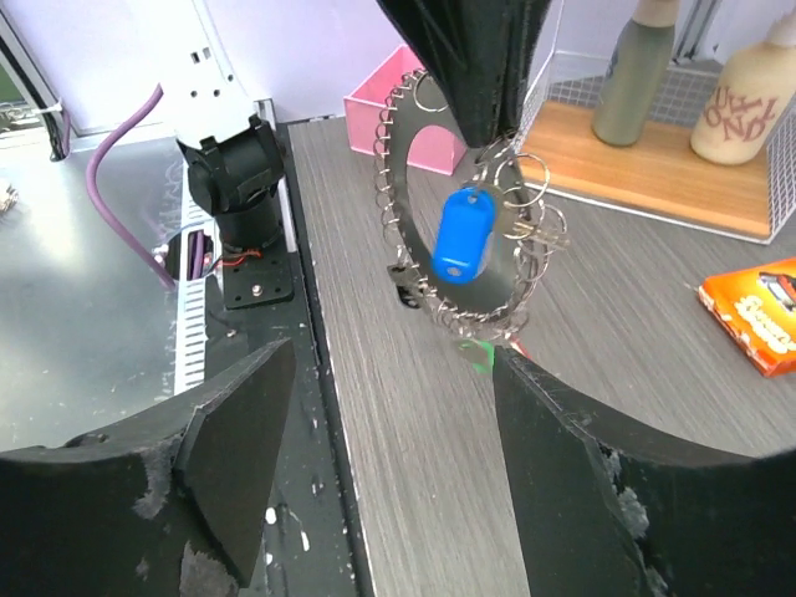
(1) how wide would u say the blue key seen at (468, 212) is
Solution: about 2.1 centimetres
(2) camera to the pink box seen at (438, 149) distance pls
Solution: about 59.7 centimetres
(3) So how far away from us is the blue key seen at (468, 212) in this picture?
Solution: about 20.4 centimetres
